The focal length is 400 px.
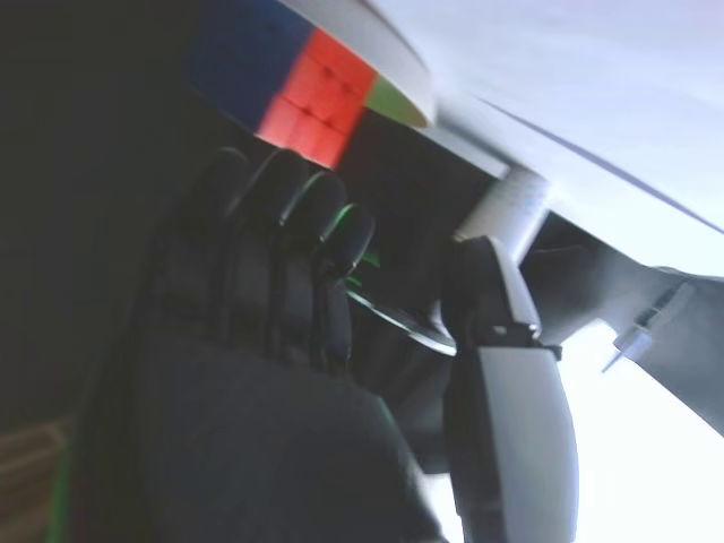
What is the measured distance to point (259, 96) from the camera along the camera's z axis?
0.232m

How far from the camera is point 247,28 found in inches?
9.08

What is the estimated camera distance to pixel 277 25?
0.222 m

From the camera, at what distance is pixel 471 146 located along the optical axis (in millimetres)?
399

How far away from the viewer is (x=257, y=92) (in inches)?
9.15

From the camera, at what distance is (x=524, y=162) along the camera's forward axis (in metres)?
0.326

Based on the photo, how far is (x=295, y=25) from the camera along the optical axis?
217 millimetres
